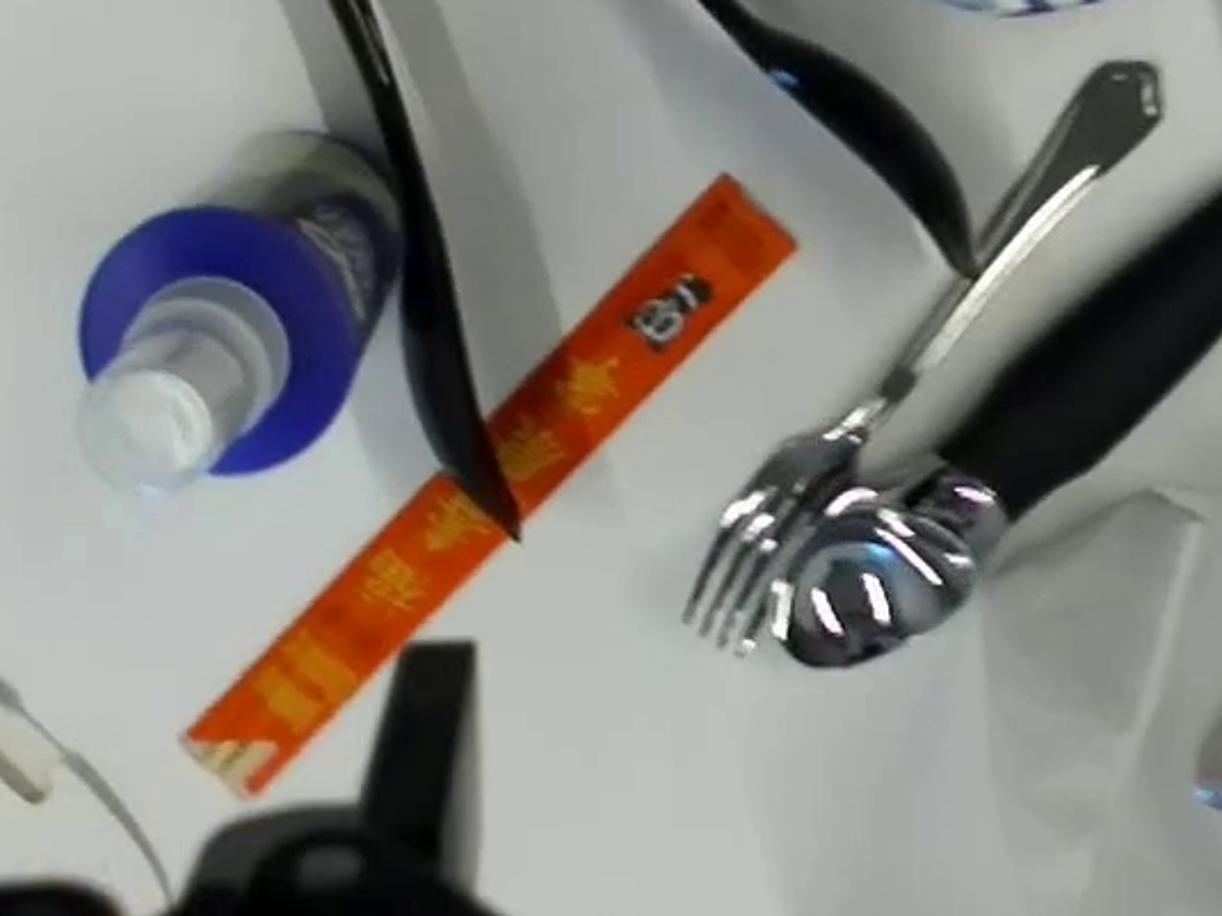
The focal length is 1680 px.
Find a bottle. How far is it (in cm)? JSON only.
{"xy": [238, 286], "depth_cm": 30.2}
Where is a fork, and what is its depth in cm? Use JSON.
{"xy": [736, 606], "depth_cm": 47.3}
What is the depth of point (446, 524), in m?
0.47
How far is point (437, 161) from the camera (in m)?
0.44
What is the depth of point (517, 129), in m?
0.44
